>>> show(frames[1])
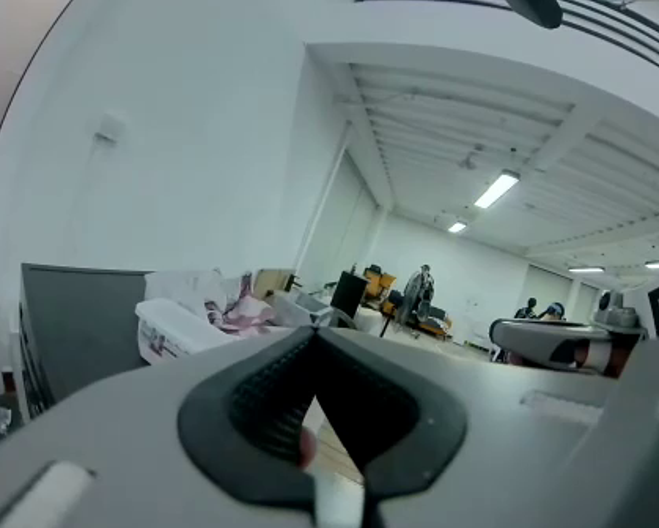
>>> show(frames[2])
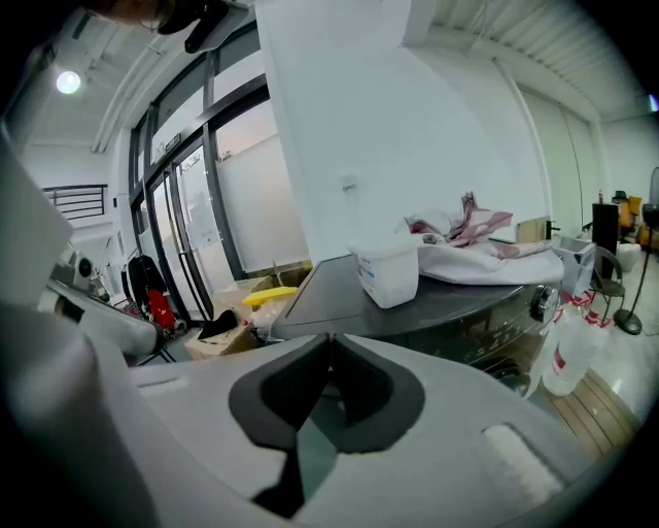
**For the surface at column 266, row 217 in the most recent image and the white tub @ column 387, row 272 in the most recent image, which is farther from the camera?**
The surface at column 266, row 217 in the most recent image.

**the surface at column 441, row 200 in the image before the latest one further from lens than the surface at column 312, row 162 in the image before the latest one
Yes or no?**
Yes.

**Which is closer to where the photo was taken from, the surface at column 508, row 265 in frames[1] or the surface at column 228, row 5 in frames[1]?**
The surface at column 228, row 5 in frames[1].

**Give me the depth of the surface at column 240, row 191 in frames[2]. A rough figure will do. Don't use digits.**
One hundred thirty-six centimetres.

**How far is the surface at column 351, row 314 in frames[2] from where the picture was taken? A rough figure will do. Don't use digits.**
Twenty-three centimetres.

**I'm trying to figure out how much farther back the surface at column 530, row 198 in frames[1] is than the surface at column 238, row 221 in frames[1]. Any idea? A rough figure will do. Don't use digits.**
One hundred thirteen centimetres.

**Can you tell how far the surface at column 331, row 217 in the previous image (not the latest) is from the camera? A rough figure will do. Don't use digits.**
Three hundred eleven centimetres.

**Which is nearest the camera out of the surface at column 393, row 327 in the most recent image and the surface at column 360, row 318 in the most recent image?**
The surface at column 393, row 327 in the most recent image.

